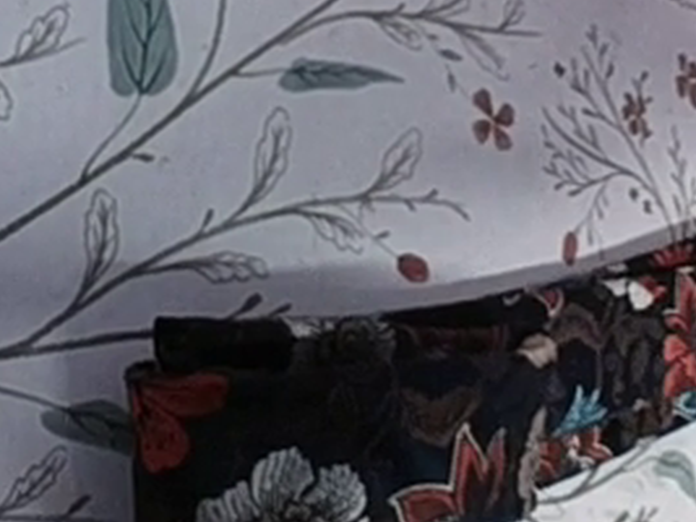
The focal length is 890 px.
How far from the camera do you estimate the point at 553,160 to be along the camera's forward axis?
0.205m

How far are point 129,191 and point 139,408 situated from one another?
39 millimetres

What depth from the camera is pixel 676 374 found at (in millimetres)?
205

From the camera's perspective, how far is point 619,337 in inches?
7.55

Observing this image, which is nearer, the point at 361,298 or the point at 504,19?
the point at 361,298

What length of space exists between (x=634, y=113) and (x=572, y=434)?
94mm

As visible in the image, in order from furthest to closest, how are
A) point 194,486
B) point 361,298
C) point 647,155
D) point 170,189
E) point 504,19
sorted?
point 647,155 > point 504,19 > point 361,298 > point 170,189 > point 194,486

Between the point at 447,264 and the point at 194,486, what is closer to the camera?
the point at 194,486

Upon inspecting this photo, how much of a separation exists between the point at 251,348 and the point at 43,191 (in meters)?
0.040

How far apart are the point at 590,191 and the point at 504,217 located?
0.033 m

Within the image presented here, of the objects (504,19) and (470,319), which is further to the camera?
(504,19)

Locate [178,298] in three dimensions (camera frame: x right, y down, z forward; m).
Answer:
(-0.027, 0.006, 0.143)

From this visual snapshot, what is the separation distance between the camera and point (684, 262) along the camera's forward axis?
0.221m

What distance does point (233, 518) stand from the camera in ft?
0.385

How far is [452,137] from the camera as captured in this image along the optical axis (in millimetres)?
185

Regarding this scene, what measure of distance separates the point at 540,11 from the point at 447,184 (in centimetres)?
5.9

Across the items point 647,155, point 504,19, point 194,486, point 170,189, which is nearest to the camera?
point 194,486

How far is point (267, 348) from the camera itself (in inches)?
5.10

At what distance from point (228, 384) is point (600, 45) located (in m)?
0.152

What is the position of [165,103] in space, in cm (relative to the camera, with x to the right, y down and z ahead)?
(-3.1, -2.6, 14.5)

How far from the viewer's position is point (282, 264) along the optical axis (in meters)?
0.156

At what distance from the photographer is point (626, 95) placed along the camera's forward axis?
0.747ft

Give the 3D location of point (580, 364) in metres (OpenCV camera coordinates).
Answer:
(0.048, 0.022, 0.182)
